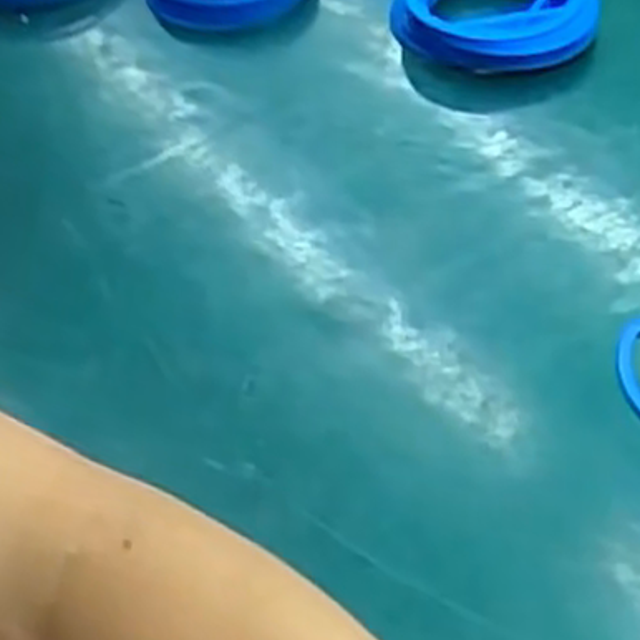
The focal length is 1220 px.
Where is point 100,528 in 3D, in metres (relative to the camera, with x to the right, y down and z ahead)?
(-0.054, 0.051, 0.298)

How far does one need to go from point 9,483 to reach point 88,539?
0.024 m

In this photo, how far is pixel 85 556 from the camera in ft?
0.961

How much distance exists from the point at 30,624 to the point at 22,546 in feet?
0.062

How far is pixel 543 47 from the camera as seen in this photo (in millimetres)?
620

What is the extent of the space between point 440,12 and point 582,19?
7.3 cm

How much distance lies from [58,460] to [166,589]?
0.155ft

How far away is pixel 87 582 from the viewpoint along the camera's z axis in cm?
29.1

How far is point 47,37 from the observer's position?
69.0cm

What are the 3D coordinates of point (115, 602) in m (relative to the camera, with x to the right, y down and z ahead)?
(-0.049, 0.067, 0.288)

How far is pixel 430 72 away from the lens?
24.91 inches

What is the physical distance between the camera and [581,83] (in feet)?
2.028

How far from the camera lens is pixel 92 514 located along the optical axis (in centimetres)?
30.0

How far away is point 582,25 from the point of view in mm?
619

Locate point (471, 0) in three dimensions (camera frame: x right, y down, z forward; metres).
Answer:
(0.079, -0.167, 0.637)

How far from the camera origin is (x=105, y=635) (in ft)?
0.938
